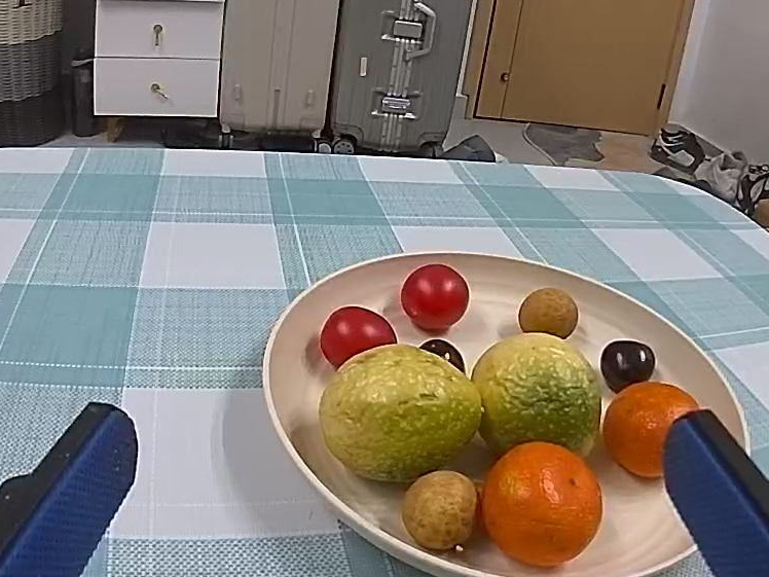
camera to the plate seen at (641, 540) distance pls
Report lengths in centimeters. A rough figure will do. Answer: About 22 centimeters.
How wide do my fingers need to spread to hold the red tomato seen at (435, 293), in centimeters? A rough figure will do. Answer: About 3 centimeters.
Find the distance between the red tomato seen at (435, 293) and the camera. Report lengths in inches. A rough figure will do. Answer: About 13 inches.
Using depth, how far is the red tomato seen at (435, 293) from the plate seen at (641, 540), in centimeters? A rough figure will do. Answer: About 16 centimeters.
